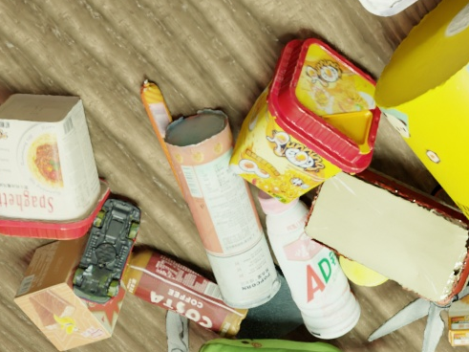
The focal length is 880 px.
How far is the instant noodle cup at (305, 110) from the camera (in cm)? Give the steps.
Edges: (351, 61), (275, 198)
Actual span ≈ 15.0 cm
Span in pixels = √((351 - 275)² + (198 - 61)²) = 157 px
Distance = focal length · actual span / span in pixels = 880 · 15.0 / 157 = 84.1 cm
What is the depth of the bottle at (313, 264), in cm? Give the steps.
Edges: (263, 192), (328, 340)
Actual span ≈ 18.0 cm
Span in pixels = √((328 - 263)² + (340 - 192)²) = 162 px
Distance = focal length · actual span / span in pixels = 880 · 18.0 / 162 = 97.8 cm
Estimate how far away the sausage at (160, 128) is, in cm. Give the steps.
Edges: (142, 80), (188, 194)
Actual span ≈ 12.9 cm
Span in pixels = √((188 - 142)² + (194 - 80)²) = 123 px
Distance = focal length · actual span / span in pixels = 880 · 12.9 / 123 = 92.3 cm
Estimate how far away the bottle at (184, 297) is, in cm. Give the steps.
Edges: (127, 263), (245, 317)
Actual span ≈ 15.3 cm
Span in pixels = √((245 - 127)² + (317 - 263)²) = 130 px
Distance = focal length · actual span / span in pixels = 880 · 15.3 / 130 = 103.6 cm
